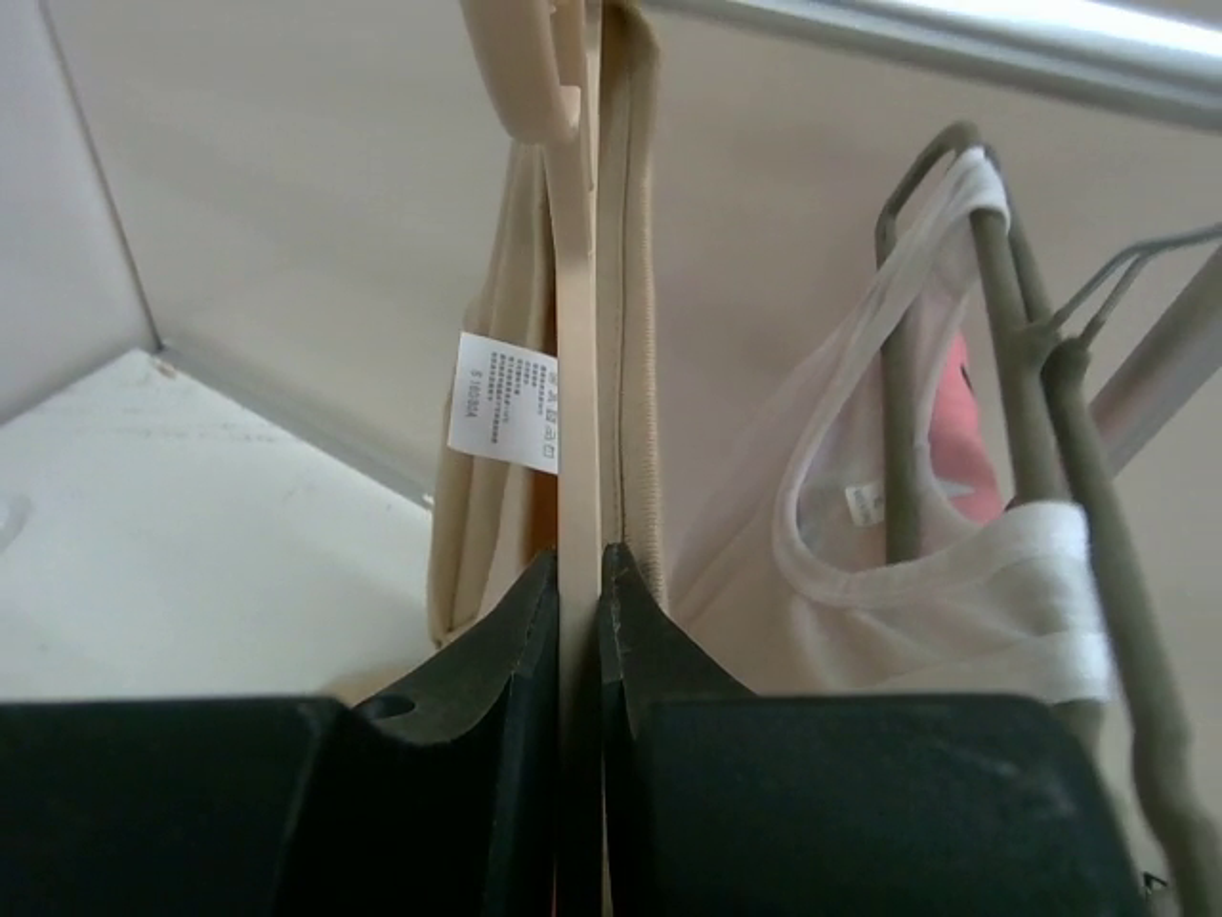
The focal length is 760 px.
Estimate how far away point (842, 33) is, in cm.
36.3
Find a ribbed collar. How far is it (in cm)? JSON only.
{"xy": [634, 287], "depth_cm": 16.4}
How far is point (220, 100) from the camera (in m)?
0.608
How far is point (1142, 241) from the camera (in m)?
0.370
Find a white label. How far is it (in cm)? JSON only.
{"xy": [505, 402], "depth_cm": 15.3}
